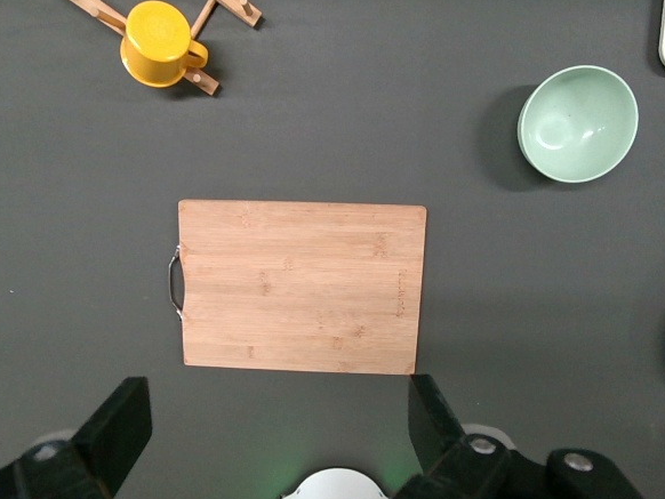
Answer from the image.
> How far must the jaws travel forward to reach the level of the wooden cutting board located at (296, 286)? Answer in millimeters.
444
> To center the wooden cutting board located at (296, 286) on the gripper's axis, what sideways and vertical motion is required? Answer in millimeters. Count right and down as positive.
(-7, 45)
